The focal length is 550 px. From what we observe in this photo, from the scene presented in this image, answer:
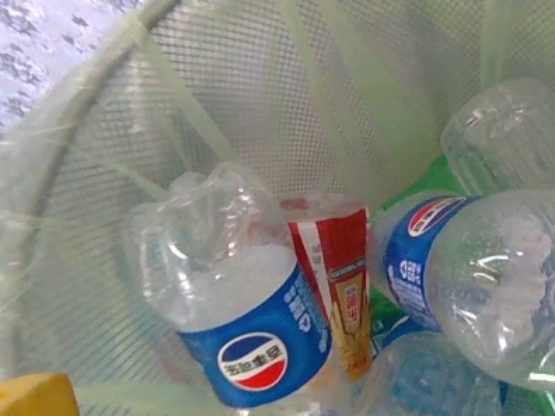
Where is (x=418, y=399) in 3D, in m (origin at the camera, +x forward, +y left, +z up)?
(0.232, -0.061, -0.083)

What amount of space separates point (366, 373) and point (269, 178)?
0.11 m

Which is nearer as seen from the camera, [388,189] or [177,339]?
[177,339]

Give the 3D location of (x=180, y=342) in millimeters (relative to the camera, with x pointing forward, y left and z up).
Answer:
(239, 40, -57)

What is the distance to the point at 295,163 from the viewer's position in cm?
29.6

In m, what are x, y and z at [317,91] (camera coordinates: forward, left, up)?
(0.271, -0.020, 0.058)

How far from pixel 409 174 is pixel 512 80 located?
11.1 cm

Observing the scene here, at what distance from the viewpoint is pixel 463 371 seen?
0.24m

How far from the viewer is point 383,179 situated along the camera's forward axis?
0.35 meters

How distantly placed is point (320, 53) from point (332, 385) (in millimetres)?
150

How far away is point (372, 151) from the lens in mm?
328

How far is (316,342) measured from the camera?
224 millimetres

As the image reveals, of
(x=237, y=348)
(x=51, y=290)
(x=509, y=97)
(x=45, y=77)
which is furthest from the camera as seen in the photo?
(x=45, y=77)

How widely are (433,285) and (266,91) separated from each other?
0.12 m

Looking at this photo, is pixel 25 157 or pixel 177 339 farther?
pixel 177 339

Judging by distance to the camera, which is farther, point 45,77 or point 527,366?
point 45,77

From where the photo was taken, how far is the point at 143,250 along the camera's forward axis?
0.725 feet

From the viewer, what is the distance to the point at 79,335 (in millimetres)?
193

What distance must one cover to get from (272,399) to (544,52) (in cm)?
19.2

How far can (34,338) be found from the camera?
179 millimetres

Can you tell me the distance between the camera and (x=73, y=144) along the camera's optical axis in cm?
20.5

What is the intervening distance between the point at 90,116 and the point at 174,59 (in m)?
0.04

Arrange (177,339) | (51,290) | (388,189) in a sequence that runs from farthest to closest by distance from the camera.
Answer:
(388,189) > (177,339) > (51,290)
